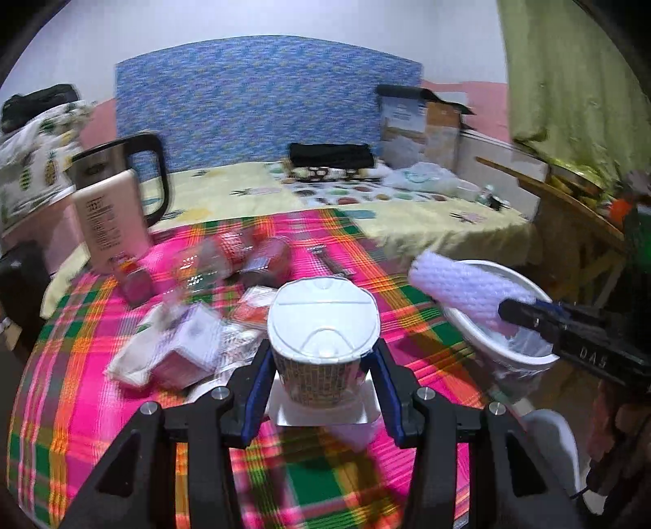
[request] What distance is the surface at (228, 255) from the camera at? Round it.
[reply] ~30 centimetres.
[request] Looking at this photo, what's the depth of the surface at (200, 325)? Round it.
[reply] ~17 centimetres.
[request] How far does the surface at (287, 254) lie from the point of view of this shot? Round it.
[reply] ~31 centimetres.
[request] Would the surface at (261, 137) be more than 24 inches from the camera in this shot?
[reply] Yes.
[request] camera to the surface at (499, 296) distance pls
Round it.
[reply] ~17 centimetres.
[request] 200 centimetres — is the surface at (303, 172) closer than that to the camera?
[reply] Yes.
